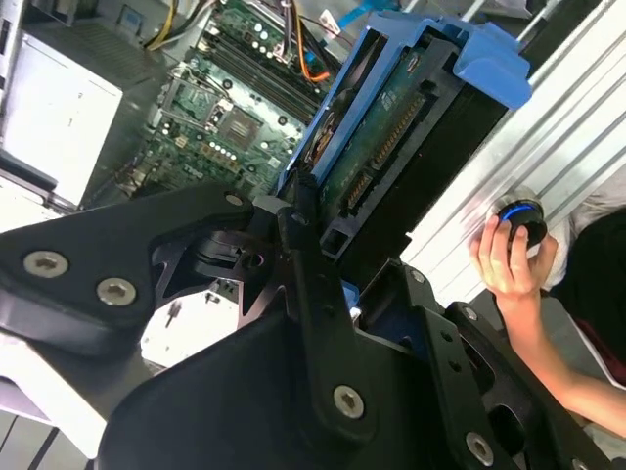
(1) Between the disk near (391, 137) and point (395, 164), what's the distance in cm?
Solution: 0.8 cm
(2) Who's farther from the camera here, point (263, 338) or the disk near (391, 137)?
Solution: the disk near (391, 137)
(3) What distance is point (435, 227) from the camera at in cm?
Solution: 56.4 cm
